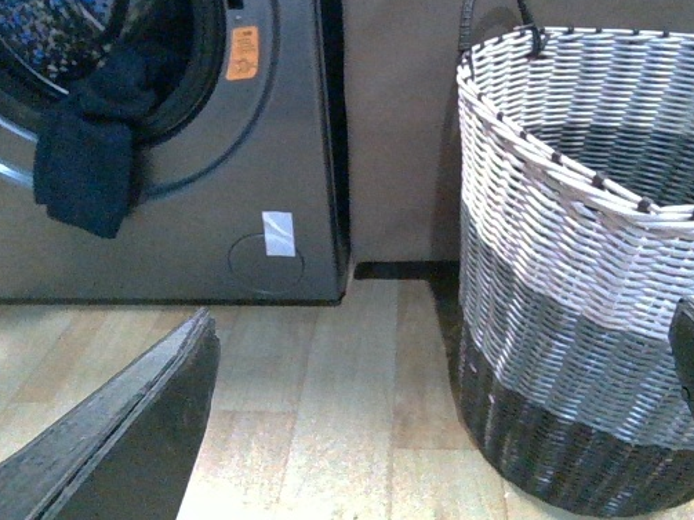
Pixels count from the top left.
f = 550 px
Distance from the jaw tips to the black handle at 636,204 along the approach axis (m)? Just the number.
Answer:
0.234
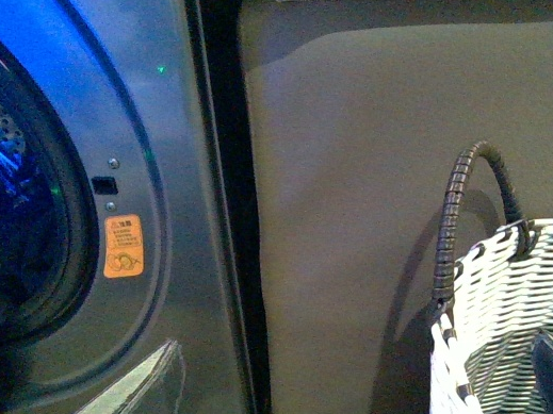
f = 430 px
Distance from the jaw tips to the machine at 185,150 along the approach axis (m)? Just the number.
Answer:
0.239
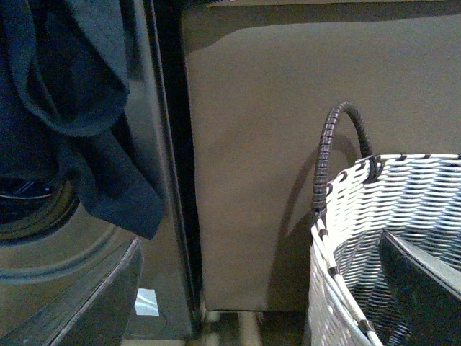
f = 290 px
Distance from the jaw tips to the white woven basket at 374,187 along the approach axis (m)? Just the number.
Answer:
0.228
